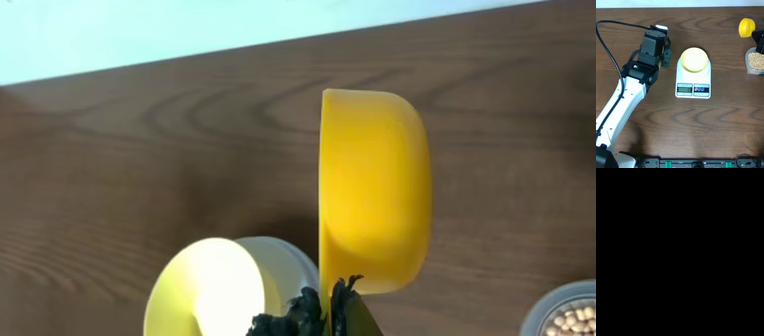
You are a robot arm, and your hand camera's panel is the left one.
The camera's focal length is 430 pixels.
Prompt: The yellow scoop at (375, 191) and the point at (554, 299): which is further from the camera?
Response: The point at (554, 299).

Prompt: How far is the yellow scoop at (375, 191) from the point at (457, 180)?
Response: 11.4 inches.

Prompt: How far does the point at (251, 51) lie from the point of view of this shot?
Response: 22.5 inches.

Prompt: Is the camera closer to the point at (204, 135) than to the point at (396, 15)? Return a boolean.
Response: False

Prompt: What's the depth of the point at (457, 180) in this frame?
Response: 14.5 inches.

Prompt: For my depth test, please say which of the point at (24, 66) and the point at (544, 210) is the farther object.
Response: The point at (24, 66).

